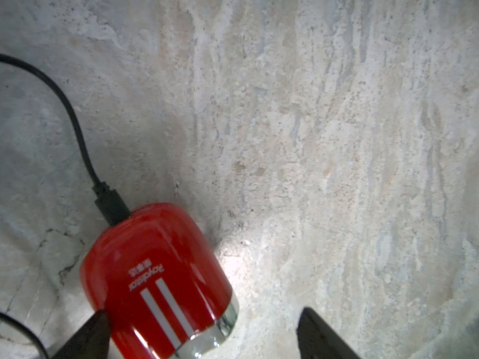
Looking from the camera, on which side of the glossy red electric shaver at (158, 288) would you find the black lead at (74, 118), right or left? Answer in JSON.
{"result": "left"}

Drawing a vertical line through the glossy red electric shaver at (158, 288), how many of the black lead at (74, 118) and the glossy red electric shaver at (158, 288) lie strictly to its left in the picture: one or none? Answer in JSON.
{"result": "one"}

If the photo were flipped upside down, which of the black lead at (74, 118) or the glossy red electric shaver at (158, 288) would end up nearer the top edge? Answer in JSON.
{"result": "the glossy red electric shaver"}

